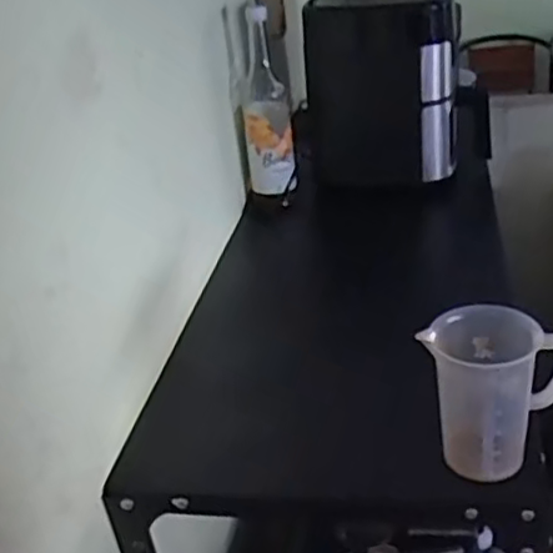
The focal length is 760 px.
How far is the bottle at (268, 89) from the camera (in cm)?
116.7
